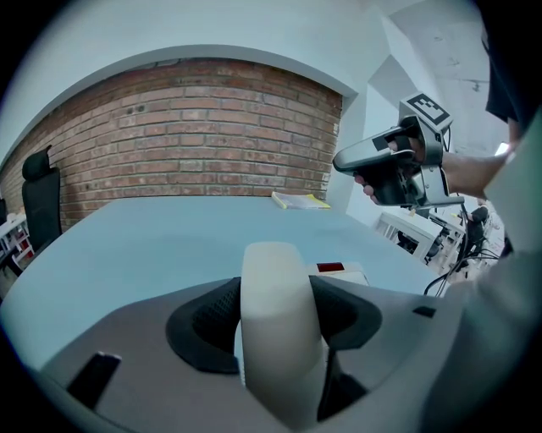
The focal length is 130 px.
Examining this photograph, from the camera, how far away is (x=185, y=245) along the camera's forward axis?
263 mm

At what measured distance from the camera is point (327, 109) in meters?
0.583

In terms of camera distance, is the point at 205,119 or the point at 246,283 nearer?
the point at 246,283

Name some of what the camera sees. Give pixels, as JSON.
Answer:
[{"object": "handset", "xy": [275, 338]}]

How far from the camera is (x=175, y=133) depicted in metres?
0.437

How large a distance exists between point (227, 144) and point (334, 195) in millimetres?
666

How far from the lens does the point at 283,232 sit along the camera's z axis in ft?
1.228

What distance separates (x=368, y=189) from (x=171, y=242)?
0.417 m

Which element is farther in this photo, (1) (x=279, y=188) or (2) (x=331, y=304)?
(1) (x=279, y=188)

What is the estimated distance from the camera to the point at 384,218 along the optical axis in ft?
2.485

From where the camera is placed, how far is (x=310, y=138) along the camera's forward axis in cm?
63.4

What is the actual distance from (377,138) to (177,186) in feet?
2.390

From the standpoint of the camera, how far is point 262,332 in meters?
0.060

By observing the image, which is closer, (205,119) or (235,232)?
(235,232)

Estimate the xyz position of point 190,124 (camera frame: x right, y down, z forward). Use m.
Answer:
(-0.372, -0.408, 0.445)

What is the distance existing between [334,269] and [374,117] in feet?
2.713

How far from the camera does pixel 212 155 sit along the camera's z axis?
53.4 cm

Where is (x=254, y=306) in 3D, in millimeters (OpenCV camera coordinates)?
(-12, 59, 72)
